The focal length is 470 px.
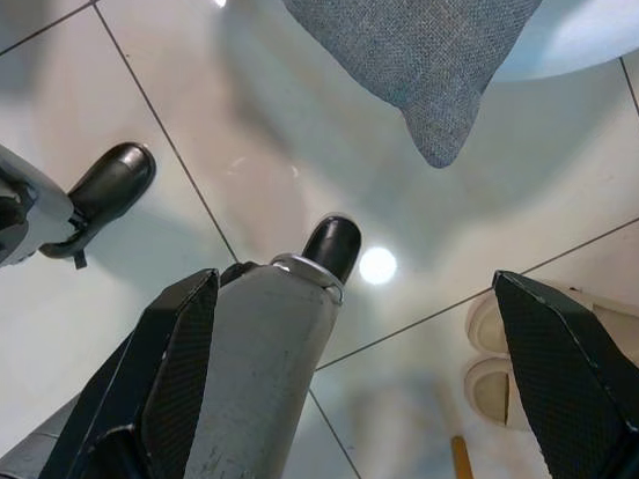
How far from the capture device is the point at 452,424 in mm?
718

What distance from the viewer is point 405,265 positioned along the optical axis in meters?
0.66

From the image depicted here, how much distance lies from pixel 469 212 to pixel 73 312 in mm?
575

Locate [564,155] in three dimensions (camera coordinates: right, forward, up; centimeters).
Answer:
(32.5, 61.5, 11.2)

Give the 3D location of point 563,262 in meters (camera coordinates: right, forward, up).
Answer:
(0.339, 0.649, -0.031)

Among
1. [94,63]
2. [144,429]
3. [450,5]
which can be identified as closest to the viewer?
[144,429]

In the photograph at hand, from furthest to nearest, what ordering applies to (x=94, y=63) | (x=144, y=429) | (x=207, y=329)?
1. (x=94, y=63)
2. (x=207, y=329)
3. (x=144, y=429)

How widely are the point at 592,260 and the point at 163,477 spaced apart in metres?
0.70

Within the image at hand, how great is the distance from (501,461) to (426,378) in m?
0.18

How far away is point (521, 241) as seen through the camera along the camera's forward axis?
64.3 centimetres

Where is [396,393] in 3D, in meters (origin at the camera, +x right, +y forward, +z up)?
(0.115, 0.708, -0.231)

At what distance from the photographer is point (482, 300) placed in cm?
66.6

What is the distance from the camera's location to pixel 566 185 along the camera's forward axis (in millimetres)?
625

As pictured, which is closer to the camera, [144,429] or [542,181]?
[144,429]

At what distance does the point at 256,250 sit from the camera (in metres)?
0.66

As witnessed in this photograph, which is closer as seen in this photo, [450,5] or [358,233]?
[450,5]

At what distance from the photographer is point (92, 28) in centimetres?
58.5

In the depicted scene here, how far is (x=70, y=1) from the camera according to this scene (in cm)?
57.7

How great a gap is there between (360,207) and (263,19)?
0.27 metres

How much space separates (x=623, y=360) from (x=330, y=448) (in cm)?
72.6

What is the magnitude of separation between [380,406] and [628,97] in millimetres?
547

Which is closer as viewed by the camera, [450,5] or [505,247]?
[450,5]

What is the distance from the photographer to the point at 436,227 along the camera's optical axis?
2.106 ft
